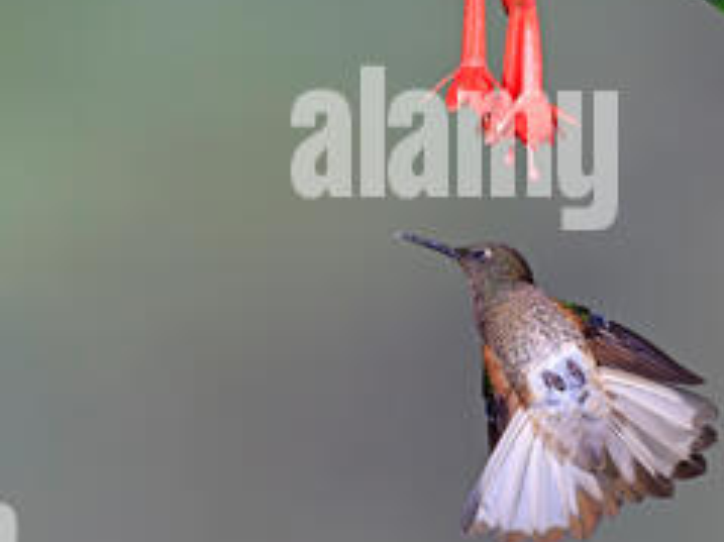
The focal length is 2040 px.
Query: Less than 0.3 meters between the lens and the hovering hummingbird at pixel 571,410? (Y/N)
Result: N
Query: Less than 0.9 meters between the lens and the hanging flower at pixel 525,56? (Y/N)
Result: Y
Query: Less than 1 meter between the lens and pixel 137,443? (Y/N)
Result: Y
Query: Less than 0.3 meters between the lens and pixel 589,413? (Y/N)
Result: N
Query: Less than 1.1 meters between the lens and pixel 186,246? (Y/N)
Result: Y
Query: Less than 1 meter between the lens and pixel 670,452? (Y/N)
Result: Y
